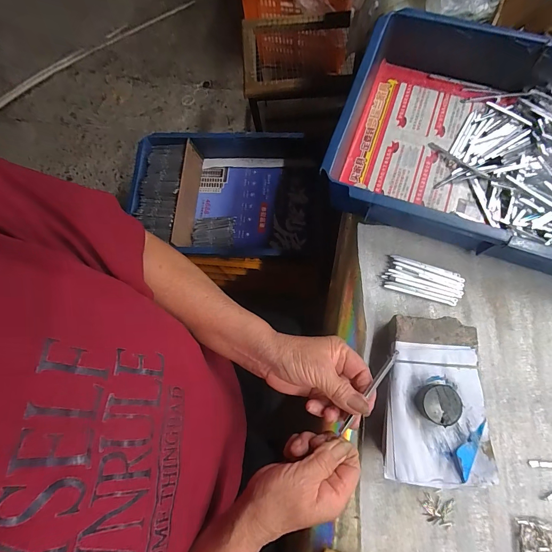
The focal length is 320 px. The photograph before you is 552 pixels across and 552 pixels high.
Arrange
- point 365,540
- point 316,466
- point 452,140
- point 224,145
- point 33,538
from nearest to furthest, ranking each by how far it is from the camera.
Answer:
point 33,538 < point 316,466 < point 365,540 < point 452,140 < point 224,145

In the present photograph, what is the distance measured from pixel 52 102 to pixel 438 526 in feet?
4.686

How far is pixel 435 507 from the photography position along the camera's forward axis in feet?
1.098

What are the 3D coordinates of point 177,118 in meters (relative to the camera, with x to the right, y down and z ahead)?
(-0.333, -0.541, 1.123)

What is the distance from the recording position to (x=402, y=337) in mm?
349

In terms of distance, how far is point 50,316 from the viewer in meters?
0.197

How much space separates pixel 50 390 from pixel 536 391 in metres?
0.463

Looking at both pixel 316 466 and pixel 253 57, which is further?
pixel 253 57

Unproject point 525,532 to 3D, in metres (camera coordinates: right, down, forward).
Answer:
(0.260, 0.267, 0.314)

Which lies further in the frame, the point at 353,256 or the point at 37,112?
the point at 37,112

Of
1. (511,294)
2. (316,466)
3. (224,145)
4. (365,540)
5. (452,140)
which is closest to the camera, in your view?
(316,466)

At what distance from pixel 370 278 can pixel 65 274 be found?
323 mm

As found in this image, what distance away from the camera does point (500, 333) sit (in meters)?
0.372

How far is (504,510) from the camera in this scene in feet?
1.063

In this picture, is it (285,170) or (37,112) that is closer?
(285,170)

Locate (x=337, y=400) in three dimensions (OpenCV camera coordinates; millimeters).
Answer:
(56, 113, 284)

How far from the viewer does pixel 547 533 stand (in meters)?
0.309

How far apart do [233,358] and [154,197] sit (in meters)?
0.493

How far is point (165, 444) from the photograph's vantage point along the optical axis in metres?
0.248

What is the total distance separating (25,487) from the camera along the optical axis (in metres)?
0.169

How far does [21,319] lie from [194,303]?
15.6cm

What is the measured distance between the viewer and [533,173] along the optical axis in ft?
1.277

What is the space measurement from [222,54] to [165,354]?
126.4cm
